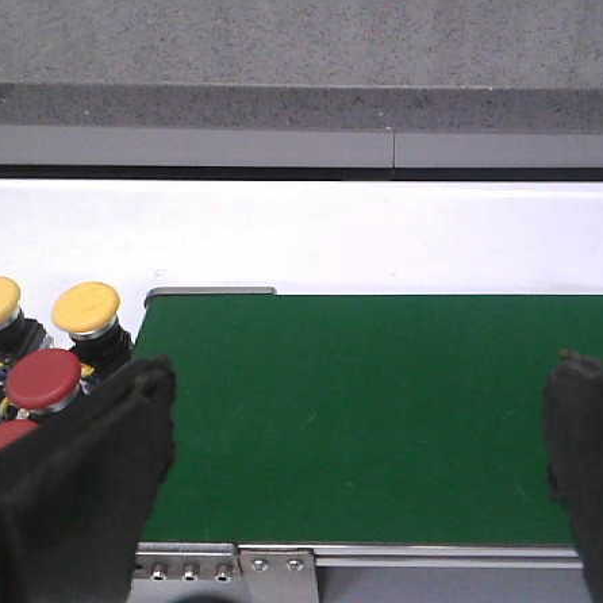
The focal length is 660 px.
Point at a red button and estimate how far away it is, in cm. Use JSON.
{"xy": [45, 376], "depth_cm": 35.4}
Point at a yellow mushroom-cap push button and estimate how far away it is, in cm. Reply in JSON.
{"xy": [84, 311], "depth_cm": 38.8}
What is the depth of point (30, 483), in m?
0.072
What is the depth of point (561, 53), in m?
0.560
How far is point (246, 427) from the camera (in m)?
0.338
